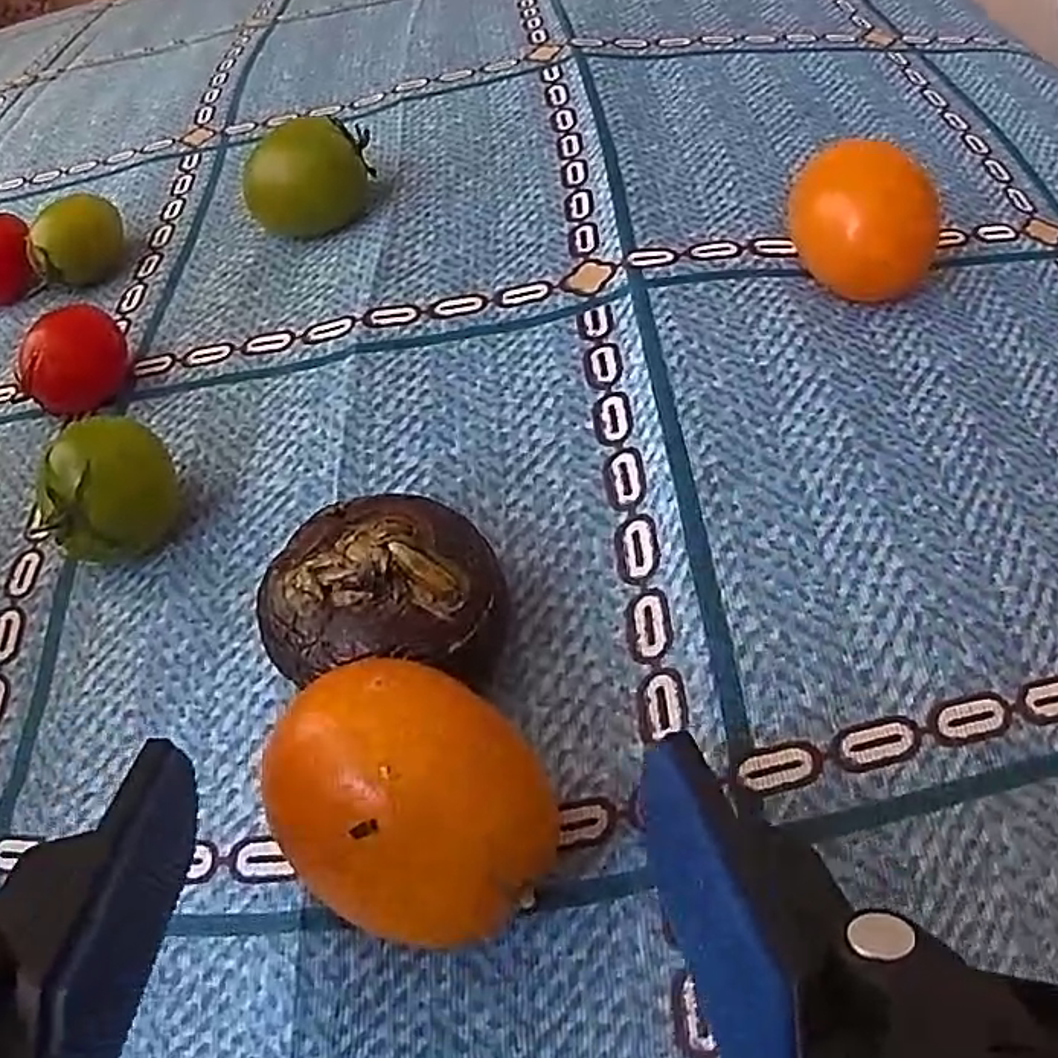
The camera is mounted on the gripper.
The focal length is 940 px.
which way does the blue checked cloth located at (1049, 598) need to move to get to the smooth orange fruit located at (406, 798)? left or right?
Left.
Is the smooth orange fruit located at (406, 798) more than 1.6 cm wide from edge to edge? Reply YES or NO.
YES.
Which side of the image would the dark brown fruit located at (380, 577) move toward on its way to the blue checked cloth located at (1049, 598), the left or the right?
Right.
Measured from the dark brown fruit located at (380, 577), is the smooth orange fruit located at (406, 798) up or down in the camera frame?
Down.
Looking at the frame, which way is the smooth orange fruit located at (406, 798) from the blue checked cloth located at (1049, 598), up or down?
Down.
